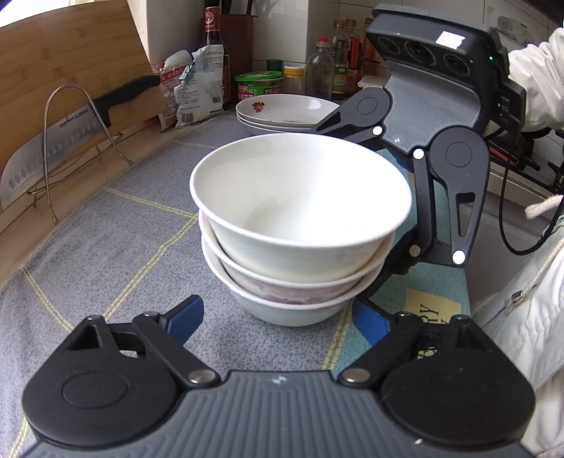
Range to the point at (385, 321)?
4.1 inches
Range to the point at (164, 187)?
11.2 inches
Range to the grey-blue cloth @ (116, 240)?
8.5 inches
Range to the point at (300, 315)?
5.0 inches
